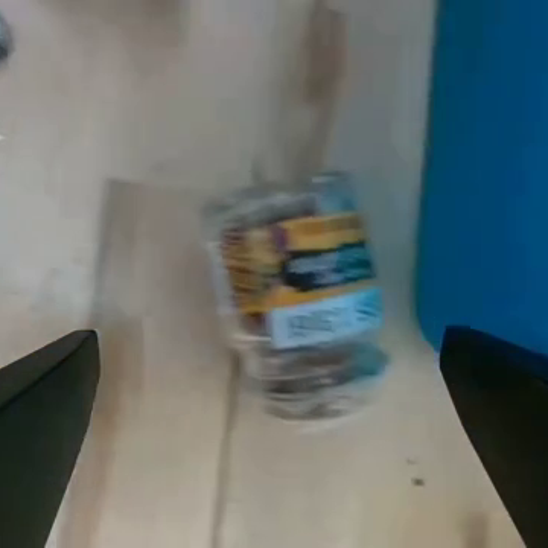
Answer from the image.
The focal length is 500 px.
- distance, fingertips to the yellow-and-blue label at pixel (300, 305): 1.2 cm
